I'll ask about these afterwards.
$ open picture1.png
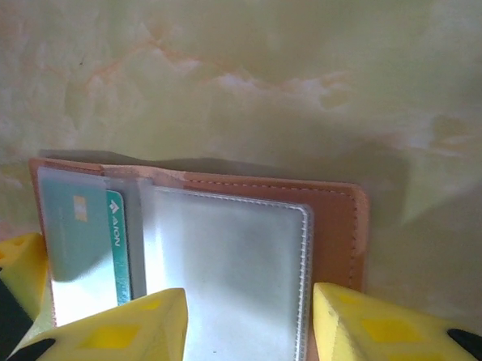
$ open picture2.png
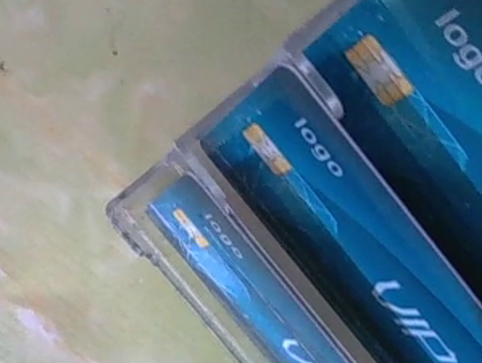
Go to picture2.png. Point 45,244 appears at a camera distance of 0.17 m.
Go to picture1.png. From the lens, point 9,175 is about 0.18 m away.
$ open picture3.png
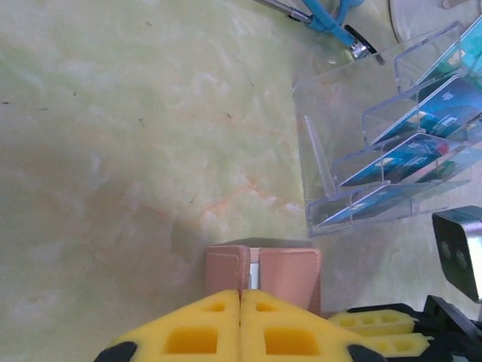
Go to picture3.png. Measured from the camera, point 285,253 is 0.18 m away.
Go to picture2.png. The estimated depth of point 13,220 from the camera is 0.17 m.
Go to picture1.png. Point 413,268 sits 0.08 m from the camera.
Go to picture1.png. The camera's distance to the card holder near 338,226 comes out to 0.09 m.
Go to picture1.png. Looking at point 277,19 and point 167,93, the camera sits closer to point 277,19.
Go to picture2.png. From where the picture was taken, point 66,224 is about 0.17 m away.
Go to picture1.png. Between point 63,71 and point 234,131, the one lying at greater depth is point 63,71.
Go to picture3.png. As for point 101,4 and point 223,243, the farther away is point 223,243.
